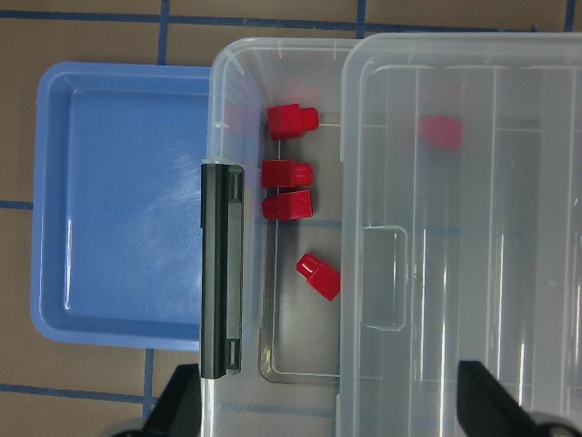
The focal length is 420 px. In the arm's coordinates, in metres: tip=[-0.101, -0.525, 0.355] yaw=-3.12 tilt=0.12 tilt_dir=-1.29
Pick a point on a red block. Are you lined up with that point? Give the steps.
Red block: pixel (322, 277)
Where the gripper would land: (315, 271)
Error right in the picture: about 0.007 m
Error up in the picture: about -0.007 m
Picture right, in the arm's axes = (cos(yaw), sin(yaw)) = (cos(-3.12), sin(-3.12)) = (-1.000, -0.022)
Picture up, in the arm's axes = (-sin(yaw), cos(yaw)) = (0.022, -1.000)
Move = error right * picture right + error up * picture up = 0.007 * (-1.000, -0.022) + (-0.007) * (0.022, -1.000) = (-0.007, 0.007) m
Target = tip + move = (-0.101, -0.525) + (-0.007, 0.007) = (-0.108, -0.518) m
Length of the move = sqrt((-0.007)^2 + 0.007^2) = 0.010 m
Lined up (within 0.02 m)? 0.010 < 0.02, so yes
